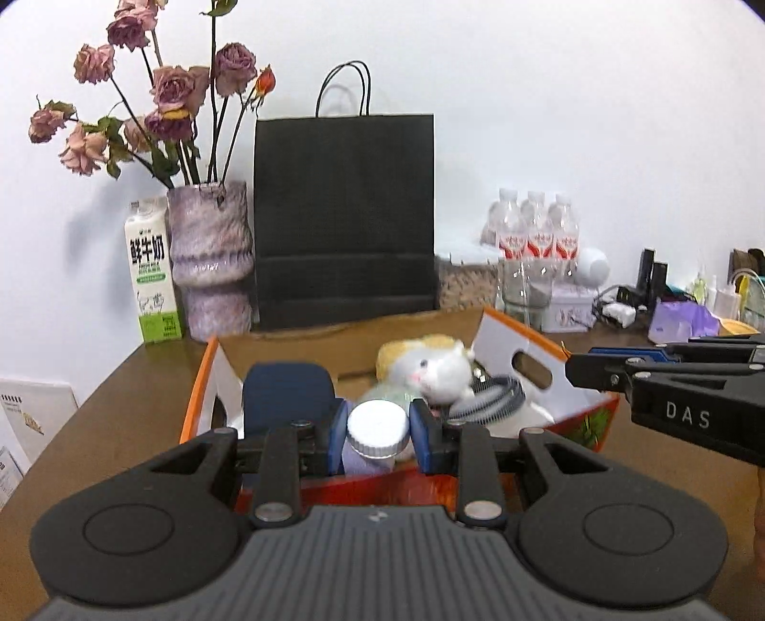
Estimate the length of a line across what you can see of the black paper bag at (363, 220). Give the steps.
Physical size ~ 25.0 cm
Endpoints: (254, 224), (434, 219)
Size in pixels = sqrt((434 - 254)**2 + (224 - 219)**2) = 180 px
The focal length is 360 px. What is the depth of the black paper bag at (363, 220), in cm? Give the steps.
Depth = focal length * physical size / size in pixels = 360 * 25.0 / 180 = 50.0 cm
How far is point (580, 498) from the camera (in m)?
0.06
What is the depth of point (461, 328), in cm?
43.2
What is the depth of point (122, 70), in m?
0.41
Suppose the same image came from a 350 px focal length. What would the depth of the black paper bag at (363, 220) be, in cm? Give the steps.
Depth = focal length * physical size / size in pixels = 350 * 25.0 / 180 = 48.6 cm
